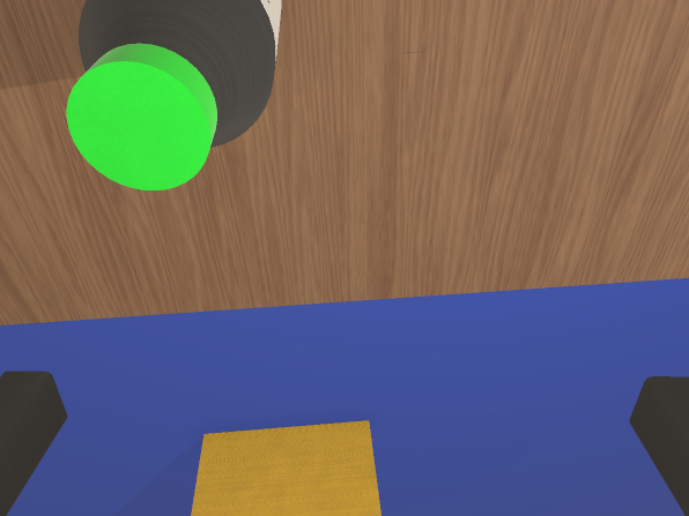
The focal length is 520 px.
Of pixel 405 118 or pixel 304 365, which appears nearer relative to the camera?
pixel 405 118

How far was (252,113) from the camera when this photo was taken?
6.16 inches

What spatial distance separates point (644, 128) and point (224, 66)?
0.267 meters

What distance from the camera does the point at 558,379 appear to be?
1.712 m

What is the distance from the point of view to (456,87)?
27.8 cm

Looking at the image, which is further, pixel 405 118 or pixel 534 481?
pixel 534 481

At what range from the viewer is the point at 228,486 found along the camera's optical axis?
159.0 cm

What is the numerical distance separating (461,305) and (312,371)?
0.498 metres

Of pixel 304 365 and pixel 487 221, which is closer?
pixel 487 221

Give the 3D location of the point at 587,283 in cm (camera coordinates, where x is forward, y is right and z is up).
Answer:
(37.3, 17.7, -1.9)

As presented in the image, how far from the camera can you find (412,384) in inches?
65.82

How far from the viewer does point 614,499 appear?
2.263m

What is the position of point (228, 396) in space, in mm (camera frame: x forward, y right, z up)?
(1637, -367, -439)

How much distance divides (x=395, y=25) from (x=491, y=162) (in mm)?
99

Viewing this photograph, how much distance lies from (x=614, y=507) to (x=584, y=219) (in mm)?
2518

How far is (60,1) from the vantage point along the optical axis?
240 mm

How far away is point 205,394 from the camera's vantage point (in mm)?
1622
